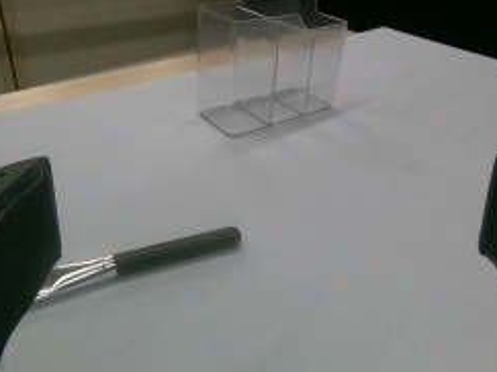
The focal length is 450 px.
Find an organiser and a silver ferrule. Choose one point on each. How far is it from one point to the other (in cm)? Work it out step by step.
Organiser: at (270, 41), depth ~ 35.6 cm
Silver ferrule: at (76, 274), depth ~ 23.8 cm
Difference in the image plane ~ 19.2 cm
Depth difference = 35.6 - 23.8 = 11.8 cm
Straight-line distance = sqrt(difference in the image plane**2 + depth difference**2) = sqrt(19.2**2 + 11.8**2) = 22.5 cm
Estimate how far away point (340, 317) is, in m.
0.22
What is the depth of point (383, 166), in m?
0.35
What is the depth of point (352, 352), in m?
0.21
